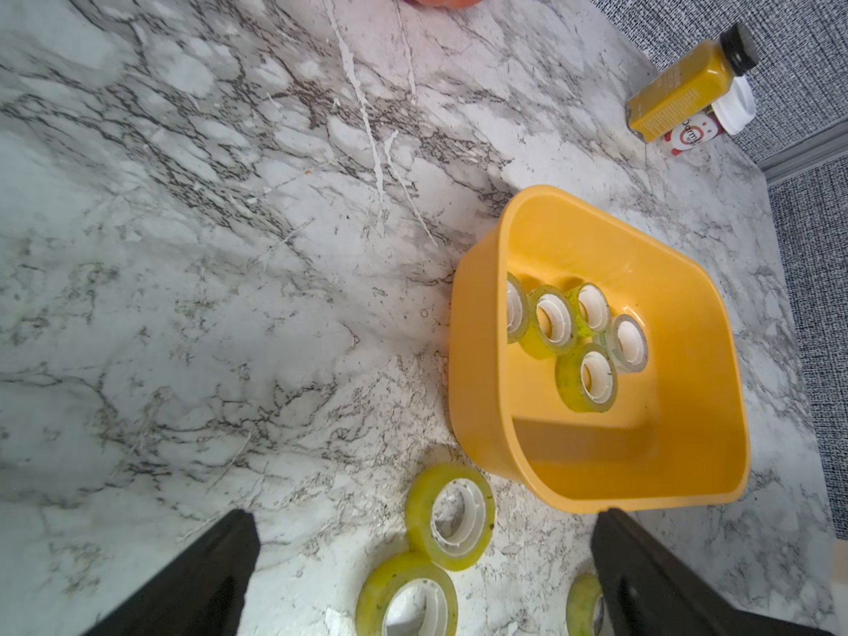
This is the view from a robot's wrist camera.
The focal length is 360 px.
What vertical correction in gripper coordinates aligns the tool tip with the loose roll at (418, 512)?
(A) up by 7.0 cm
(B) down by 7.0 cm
(B)
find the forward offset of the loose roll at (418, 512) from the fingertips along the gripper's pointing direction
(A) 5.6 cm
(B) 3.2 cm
(A)
